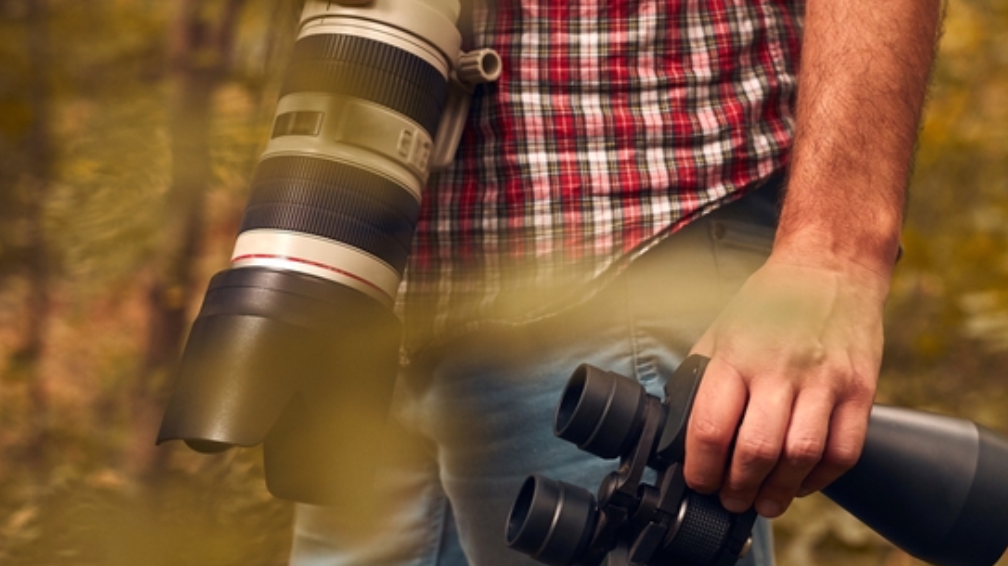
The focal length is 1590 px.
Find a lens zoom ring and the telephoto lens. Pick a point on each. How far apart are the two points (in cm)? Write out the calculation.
Lens zoom ring: at (333, 205), depth ≈ 74.2 cm
Telephoto lens: at (338, 212), depth ≈ 74.2 cm
Offset in the image plane ≈ 0.4 cm
Depth offset = 74.2 - 74.2 = 0.0 cm
Straight-line distance = √(offset in the image plane² + depth offset²) = √(0.4² + 0.0²) = 0.4 cm
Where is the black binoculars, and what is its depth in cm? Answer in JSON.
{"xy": [700, 548], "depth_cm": 77.9}
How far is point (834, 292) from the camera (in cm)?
79.0
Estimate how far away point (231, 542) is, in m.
0.467
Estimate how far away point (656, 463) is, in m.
0.783
